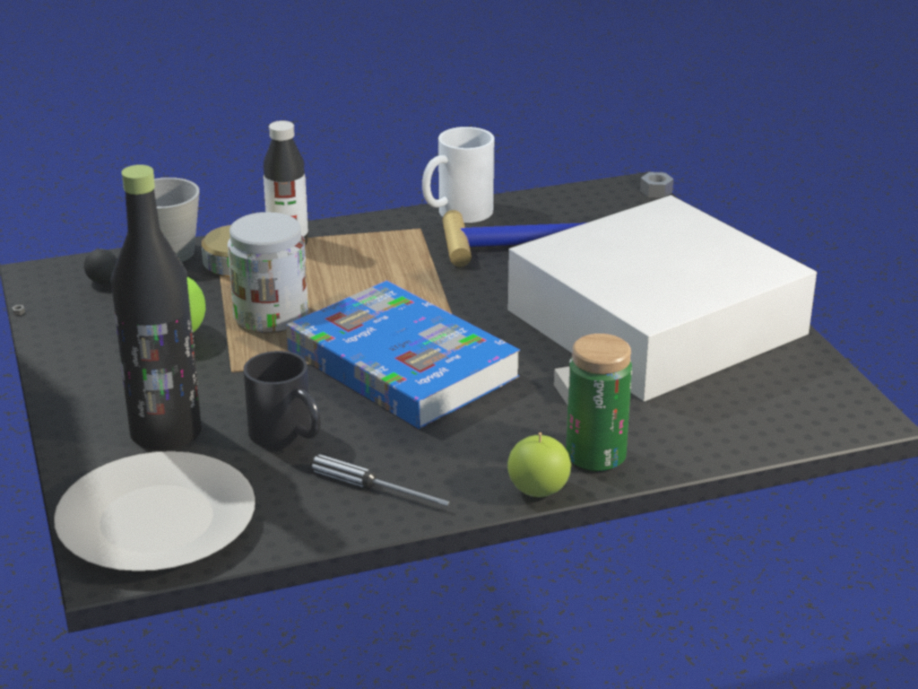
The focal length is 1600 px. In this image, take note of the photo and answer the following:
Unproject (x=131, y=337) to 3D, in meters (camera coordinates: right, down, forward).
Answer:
(-0.330, -0.007, 1.613)

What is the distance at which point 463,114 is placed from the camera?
168.64 inches

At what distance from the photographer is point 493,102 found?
4.354 m

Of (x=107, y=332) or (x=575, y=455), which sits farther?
(x=107, y=332)

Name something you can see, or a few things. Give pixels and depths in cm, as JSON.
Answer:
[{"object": "book", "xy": [403, 353], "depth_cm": 177.7}, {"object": "jar", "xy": [267, 272], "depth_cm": 183.4}]

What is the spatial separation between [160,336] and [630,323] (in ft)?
1.653

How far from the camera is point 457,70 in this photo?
4561 millimetres

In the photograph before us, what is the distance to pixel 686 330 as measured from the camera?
175.0 centimetres

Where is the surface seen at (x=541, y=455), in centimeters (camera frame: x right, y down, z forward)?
(8.1, 10.9, 157.7)

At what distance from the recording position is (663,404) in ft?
5.761

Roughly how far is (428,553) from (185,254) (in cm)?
65.4

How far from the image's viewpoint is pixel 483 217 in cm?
214.4

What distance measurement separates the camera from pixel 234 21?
490.7 centimetres

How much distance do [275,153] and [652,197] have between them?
1.757ft

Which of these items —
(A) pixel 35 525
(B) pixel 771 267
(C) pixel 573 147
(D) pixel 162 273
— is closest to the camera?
(D) pixel 162 273

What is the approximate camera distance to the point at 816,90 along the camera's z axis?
4438 mm

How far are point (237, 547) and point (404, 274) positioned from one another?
0.570m

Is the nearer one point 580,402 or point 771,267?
point 580,402
